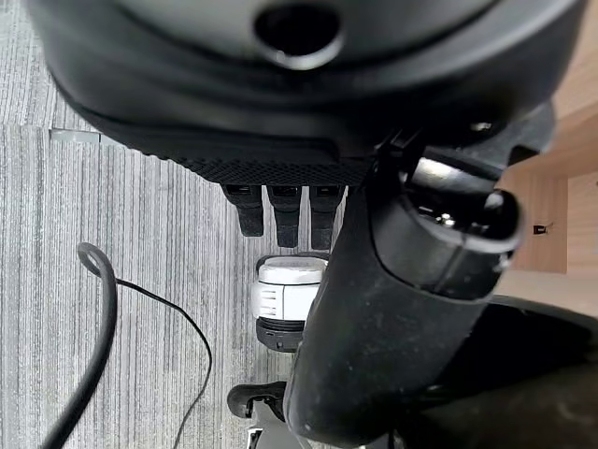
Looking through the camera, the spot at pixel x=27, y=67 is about 0.520 meters away.
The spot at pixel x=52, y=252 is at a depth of 0.518 meters.
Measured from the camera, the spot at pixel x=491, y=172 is 0.064 meters away.
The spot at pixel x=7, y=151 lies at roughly 0.504 meters from the camera.
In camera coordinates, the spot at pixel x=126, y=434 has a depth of 0.545 meters.
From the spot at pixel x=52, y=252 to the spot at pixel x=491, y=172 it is 0.690 meters.
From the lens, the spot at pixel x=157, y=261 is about 0.558 meters away.
